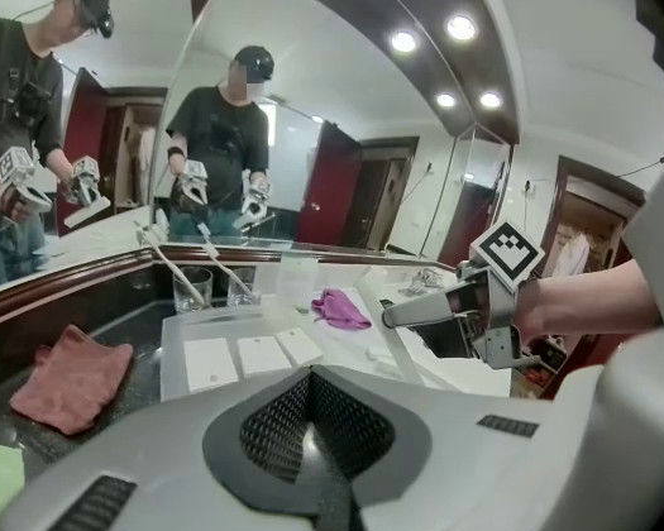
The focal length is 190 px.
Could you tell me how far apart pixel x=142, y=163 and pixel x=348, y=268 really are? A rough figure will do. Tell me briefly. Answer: Close to 60 inches.
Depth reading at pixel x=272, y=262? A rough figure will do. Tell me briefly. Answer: Approximately 18 inches.
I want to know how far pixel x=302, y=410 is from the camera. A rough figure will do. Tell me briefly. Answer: Maybe 3 inches.
